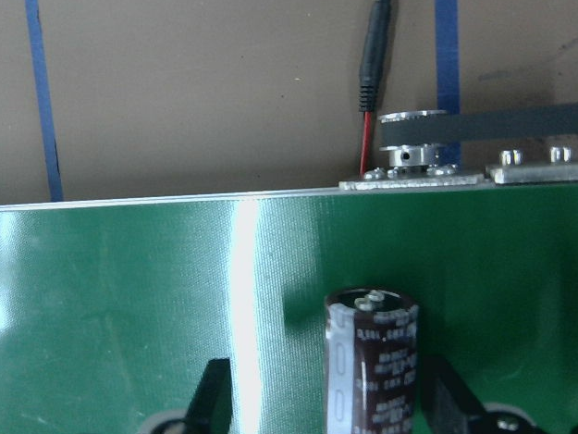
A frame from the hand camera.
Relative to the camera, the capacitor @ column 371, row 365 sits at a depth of 0.13 meters.
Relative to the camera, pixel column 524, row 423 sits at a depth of 0.10 meters.
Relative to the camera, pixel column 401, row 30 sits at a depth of 0.20 meters.
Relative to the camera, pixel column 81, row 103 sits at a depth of 0.26 meters.
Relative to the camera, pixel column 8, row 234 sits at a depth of 0.21 meters.
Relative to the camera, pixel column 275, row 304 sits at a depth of 0.17 meters.
